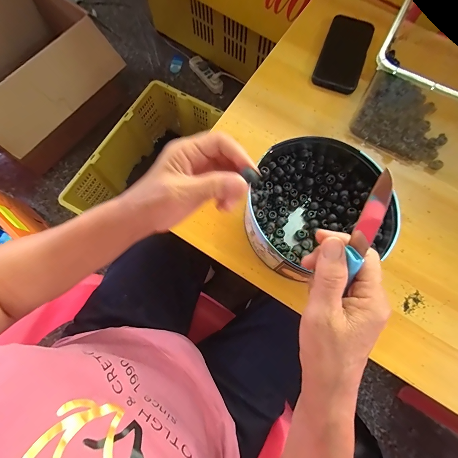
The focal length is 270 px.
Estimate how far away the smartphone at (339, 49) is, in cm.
48.3
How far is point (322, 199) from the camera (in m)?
0.340
